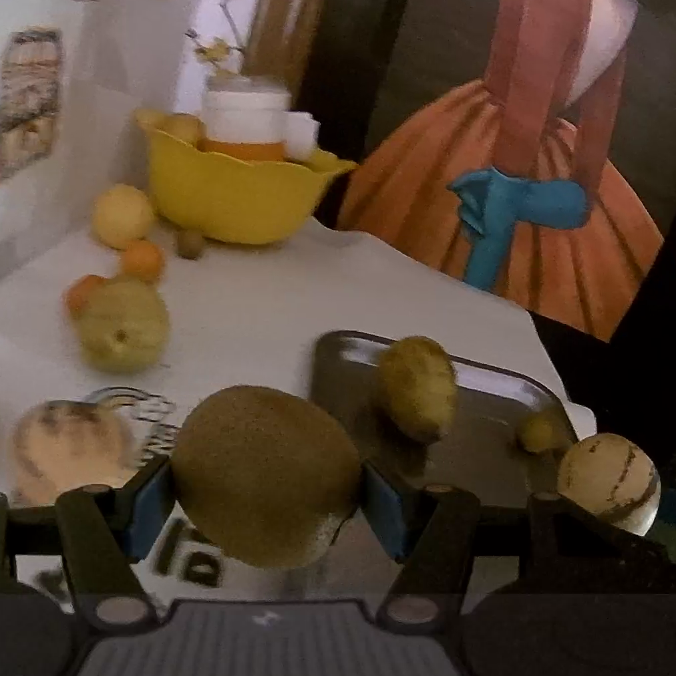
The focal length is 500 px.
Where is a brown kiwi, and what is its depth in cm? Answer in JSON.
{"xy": [268, 472], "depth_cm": 13.2}
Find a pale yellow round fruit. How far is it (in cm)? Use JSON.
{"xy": [123, 213], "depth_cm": 38.9}
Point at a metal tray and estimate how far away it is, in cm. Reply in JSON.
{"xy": [479, 457], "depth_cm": 29.6}
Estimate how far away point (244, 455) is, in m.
0.136
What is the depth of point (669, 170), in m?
0.622
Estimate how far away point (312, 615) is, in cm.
5.7
